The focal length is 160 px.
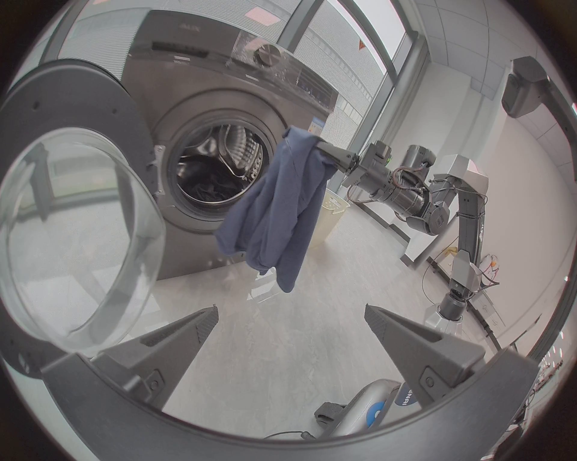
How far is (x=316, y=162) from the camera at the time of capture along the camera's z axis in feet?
0.84

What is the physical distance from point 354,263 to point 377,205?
1614 mm

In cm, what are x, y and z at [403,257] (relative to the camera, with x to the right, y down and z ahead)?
(135.3, 32.0, 157.5)

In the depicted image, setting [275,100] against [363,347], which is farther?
[363,347]

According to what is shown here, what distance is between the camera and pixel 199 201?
19.40 inches

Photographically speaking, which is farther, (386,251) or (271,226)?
(386,251)

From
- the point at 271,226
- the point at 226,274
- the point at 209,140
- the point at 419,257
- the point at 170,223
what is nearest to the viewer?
the point at 271,226

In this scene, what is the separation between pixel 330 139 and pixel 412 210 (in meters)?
1.73

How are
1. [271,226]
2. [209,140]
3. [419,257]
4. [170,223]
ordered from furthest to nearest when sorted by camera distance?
1. [419,257]
2. [209,140]
3. [170,223]
4. [271,226]

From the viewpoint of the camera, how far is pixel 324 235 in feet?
3.72

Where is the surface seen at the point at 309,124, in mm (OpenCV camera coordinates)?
(67, -347, 449)

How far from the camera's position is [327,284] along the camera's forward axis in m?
0.88

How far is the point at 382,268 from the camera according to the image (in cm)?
127.4

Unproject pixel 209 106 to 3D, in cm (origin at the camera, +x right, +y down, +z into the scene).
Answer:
(-17.9, -28.3, 27.5)

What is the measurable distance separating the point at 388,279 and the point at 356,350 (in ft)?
2.62

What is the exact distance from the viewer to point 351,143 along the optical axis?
186.9 cm

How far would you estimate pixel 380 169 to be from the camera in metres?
0.22

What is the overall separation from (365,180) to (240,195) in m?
0.47

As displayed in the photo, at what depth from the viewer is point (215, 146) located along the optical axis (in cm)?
58.2

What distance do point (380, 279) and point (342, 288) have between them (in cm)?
48.4

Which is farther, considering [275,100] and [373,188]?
[275,100]

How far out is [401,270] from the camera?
1.39m

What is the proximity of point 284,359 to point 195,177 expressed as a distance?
833mm
